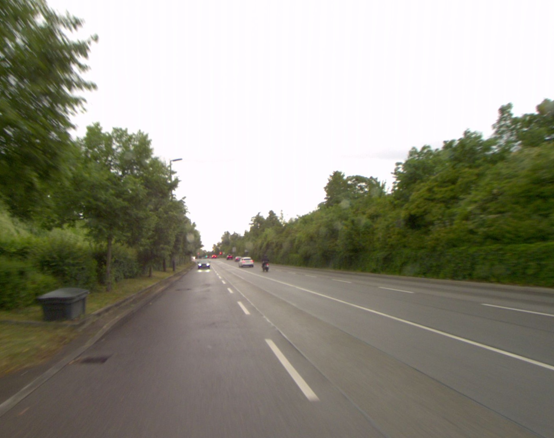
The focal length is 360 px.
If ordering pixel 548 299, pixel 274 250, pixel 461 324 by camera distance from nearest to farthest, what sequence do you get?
pixel 461 324, pixel 548 299, pixel 274 250

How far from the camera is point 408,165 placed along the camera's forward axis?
27362 millimetres

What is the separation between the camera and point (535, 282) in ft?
47.5

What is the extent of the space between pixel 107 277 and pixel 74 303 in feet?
20.1

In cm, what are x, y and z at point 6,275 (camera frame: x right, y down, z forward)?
(-596, 120, 685)

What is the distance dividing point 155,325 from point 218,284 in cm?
1310

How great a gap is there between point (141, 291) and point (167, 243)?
28.3 ft

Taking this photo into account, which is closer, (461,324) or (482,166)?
(461,324)

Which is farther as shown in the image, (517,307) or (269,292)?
(269,292)

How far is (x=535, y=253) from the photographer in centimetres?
1488

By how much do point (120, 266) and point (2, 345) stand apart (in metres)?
11.4

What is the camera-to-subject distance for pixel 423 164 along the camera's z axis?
27.2 metres

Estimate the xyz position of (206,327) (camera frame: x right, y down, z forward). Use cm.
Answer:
(-178, 264, 850)

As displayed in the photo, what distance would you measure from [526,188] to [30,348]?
1774 cm

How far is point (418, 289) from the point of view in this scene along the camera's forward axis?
56.0 feet

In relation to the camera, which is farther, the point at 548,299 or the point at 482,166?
the point at 482,166

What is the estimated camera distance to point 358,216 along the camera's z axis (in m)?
34.7

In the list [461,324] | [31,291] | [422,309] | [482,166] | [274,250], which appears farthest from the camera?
[274,250]

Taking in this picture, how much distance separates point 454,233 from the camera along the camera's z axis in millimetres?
19316

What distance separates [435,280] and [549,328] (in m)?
11.0

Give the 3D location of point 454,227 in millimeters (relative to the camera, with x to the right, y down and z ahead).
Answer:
(8490, 604, 20570)

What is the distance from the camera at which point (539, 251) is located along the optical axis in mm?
14709

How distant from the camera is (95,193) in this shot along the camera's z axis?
1098cm
